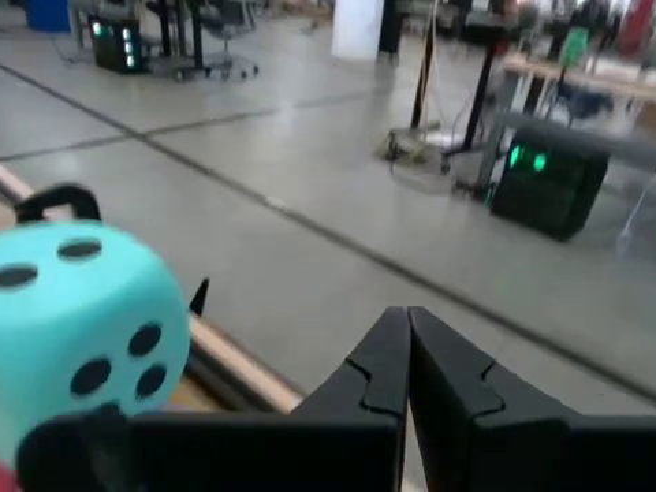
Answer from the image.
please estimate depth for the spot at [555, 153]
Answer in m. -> 2.317 meters.
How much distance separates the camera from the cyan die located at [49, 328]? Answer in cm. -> Around 16.8 centimeters.
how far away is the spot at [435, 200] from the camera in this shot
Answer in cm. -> I'd say 271.9 centimeters.
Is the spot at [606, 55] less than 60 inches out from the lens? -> Nope.
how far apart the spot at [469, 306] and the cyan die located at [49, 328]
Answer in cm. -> Roughly 183.0 centimeters in a straight line.
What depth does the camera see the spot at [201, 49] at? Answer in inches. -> Looks like 178.8 inches.
